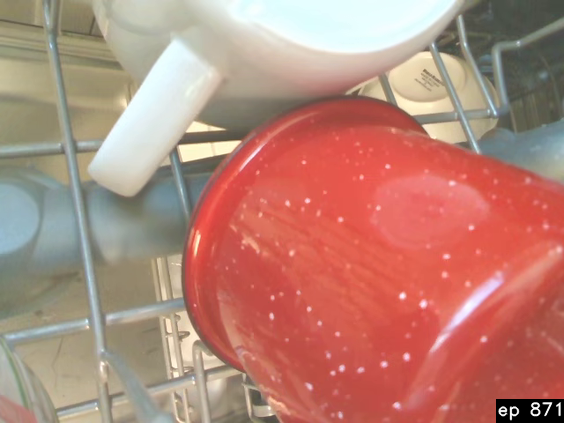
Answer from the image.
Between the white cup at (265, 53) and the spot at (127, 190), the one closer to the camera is the white cup at (265, 53).
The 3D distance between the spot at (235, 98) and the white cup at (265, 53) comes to 0.027 m.
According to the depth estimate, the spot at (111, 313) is 0.156 m from the camera.
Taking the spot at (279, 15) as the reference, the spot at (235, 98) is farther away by 0.028 m.
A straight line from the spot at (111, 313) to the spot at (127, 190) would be 0.036 m long.
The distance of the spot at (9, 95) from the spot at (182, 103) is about 0.380 m.
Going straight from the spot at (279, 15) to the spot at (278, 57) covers 0.009 m.
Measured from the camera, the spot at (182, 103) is 0.133 m away.
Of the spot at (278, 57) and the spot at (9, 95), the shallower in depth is the spot at (278, 57).
